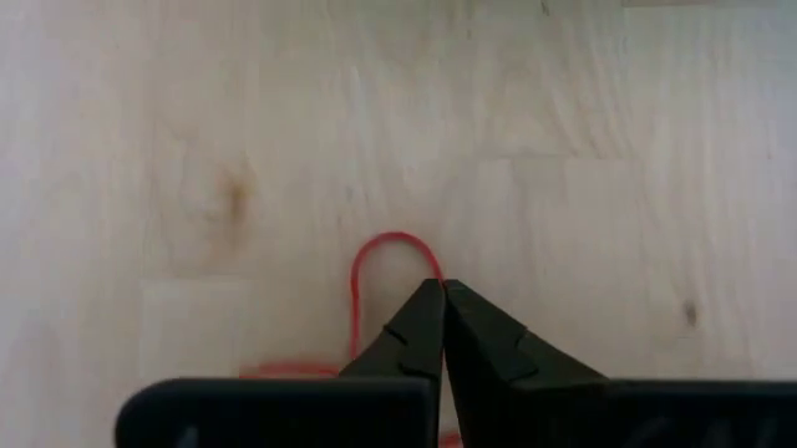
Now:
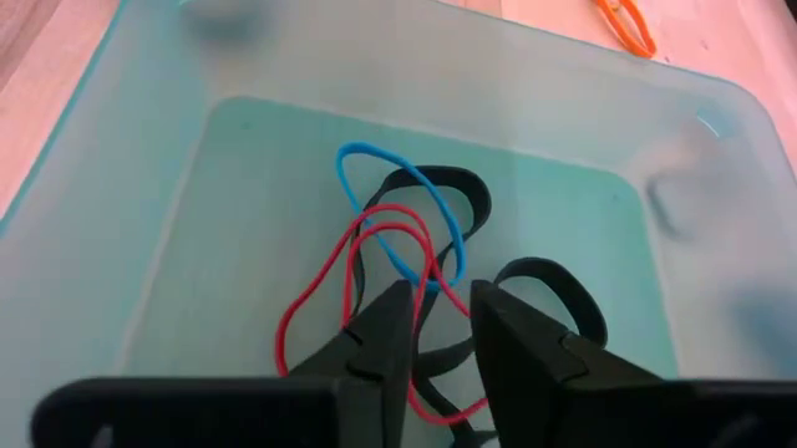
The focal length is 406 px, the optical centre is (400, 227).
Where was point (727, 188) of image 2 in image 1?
out of view
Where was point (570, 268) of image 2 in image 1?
out of view
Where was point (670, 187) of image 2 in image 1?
out of view
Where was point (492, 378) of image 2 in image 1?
on the gripper
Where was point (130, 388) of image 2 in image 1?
on the gripper
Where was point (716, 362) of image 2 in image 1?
out of view
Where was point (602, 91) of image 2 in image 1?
out of view
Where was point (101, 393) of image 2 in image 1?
on the gripper
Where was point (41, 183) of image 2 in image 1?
out of view
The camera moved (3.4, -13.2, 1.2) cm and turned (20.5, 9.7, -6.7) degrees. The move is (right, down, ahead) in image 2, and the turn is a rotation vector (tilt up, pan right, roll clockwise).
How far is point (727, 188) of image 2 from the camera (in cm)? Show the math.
Match in image 1: out of view, so can't triangulate
Depth by eye ≈ 19.2 cm
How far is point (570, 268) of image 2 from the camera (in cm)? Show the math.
Match in image 1: out of view, so can't triangulate
Depth by eye ≈ 19.8 cm
